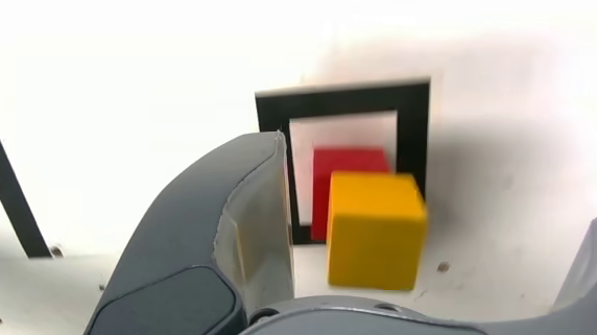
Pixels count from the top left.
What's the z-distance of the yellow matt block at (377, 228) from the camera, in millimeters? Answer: Approx. 175 millimeters
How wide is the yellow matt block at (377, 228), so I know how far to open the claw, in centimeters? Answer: Approx. 4.1 centimeters
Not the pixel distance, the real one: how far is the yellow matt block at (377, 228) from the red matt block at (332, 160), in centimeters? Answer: Approx. 6.3 centimeters
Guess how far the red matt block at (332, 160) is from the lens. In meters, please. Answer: Approx. 0.229 meters
